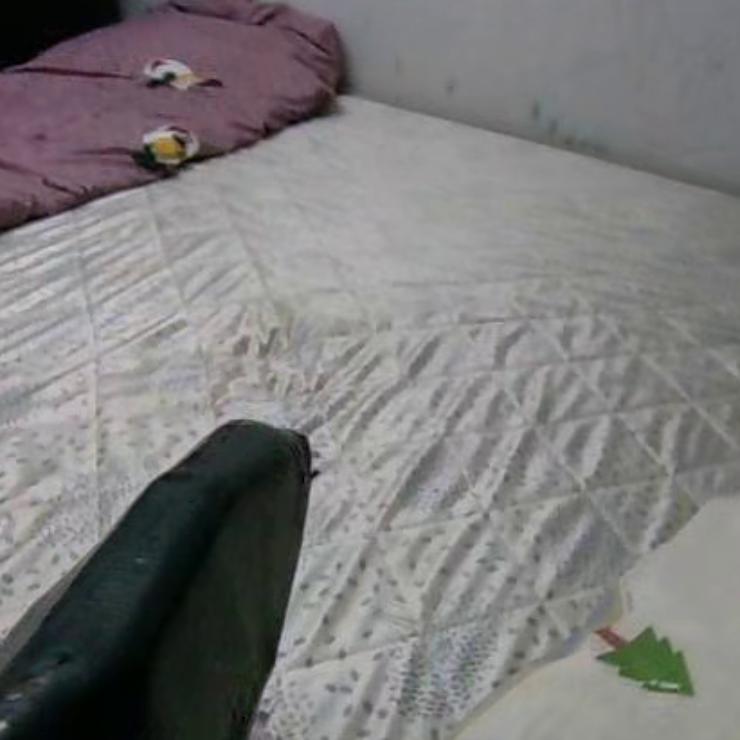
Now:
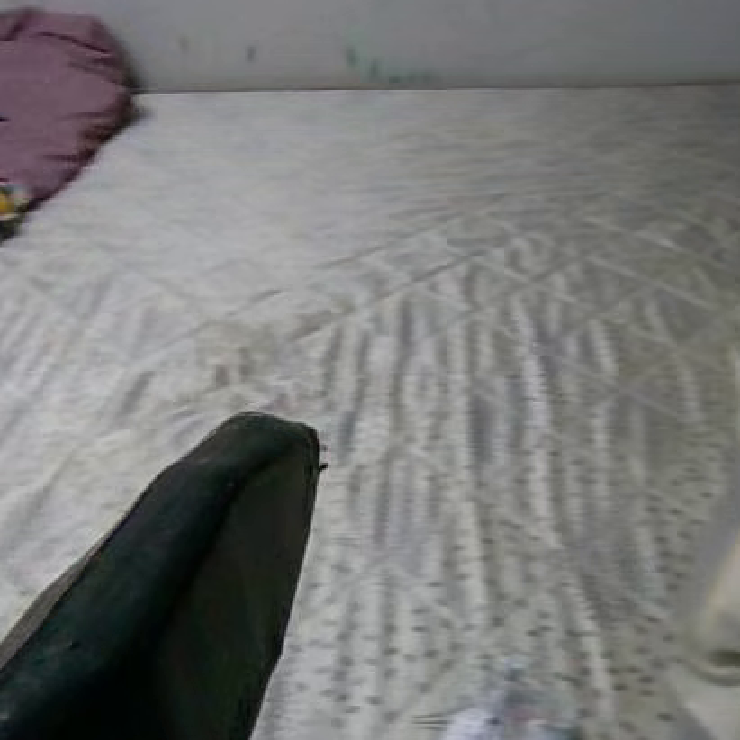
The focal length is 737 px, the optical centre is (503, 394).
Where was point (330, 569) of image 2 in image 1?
hidden
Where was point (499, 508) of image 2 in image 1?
[387, 557]
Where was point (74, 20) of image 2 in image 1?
[314, 22]
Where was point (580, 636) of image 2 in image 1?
[372, 713]
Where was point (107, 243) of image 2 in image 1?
[232, 206]
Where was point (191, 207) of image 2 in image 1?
[319, 198]
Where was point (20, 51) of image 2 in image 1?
[261, 35]
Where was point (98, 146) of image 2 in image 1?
[283, 127]
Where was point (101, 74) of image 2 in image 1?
[315, 70]
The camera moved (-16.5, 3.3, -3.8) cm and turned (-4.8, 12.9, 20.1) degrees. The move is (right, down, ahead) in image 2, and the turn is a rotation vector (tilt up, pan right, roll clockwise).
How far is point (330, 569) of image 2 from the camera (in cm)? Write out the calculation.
Same point in image 1: hidden, so can't triangulate
Depth ≈ 52.7 cm
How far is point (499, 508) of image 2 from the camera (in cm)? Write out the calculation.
Same point in image 1: (387, 557)
Lens distortion: small
With the camera's turn undone = (387, 557) rotated by (4.8, -12.9, -20.1) degrees = (271, 562)
Shift in x = 271 - 499 = -228 px
Pixels from centre = 271 - 503 = -232 px
Depth = (focal length × move right - pixels from centre × move ahead) / shift = (737 × (-16.5) - (-232) × (-3.8)) / (-228) = (-12160.5 - 881.6) / (-228) = -13042.1 / (-228) = 57.2 cm
